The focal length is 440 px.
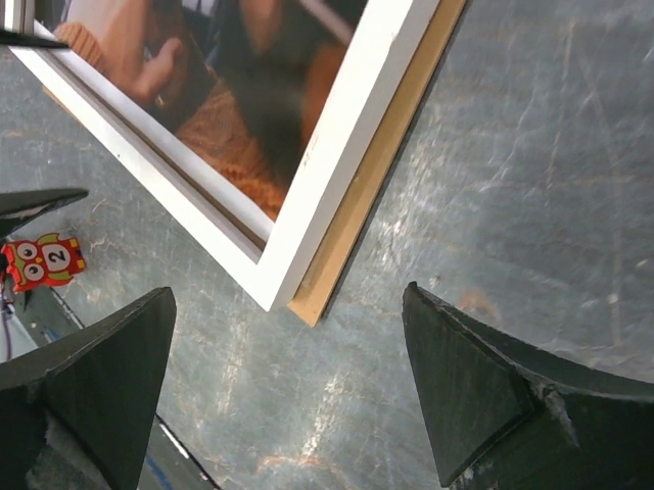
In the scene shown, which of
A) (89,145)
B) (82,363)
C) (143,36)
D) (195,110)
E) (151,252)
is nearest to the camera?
(82,363)

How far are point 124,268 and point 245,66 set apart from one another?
0.795 feet

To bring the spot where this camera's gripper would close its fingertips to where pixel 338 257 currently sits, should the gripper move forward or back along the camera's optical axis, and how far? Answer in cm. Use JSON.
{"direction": "forward", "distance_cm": 10.0}

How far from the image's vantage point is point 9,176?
557 mm

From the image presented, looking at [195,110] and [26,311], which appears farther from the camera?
[26,311]

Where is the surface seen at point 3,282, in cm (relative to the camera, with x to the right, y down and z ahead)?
(-47.0, 5.4, 60.1)

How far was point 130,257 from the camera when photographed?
0.398 metres

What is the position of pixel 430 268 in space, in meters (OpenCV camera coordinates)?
(0.051, 0.012, 0.223)

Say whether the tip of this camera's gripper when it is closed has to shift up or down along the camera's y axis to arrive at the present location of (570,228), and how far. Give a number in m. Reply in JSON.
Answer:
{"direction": "up", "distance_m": 0.024}

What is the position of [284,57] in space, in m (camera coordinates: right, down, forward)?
(-0.024, -0.105, 0.247)

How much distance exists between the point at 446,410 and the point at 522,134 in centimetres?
12.7

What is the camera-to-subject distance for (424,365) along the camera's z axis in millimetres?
128

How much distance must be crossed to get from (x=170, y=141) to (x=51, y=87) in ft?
0.532

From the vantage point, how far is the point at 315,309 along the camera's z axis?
10.43 inches

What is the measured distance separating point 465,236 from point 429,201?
23 mm

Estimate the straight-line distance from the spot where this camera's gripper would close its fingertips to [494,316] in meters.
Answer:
0.109

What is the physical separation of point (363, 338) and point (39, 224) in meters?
0.471

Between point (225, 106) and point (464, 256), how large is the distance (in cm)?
17.5

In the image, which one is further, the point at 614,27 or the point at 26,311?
the point at 26,311

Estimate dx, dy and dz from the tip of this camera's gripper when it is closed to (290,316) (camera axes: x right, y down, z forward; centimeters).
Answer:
(-1.0, 2.9, 13.7)

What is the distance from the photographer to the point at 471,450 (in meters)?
0.096

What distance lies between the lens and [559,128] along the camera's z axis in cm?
18.0

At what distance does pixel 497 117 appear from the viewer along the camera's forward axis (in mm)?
193

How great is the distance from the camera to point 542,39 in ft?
0.586

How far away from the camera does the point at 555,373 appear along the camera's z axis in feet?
0.263

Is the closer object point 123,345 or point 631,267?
point 123,345

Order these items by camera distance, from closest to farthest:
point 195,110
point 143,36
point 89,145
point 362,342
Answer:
point 362,342
point 195,110
point 143,36
point 89,145
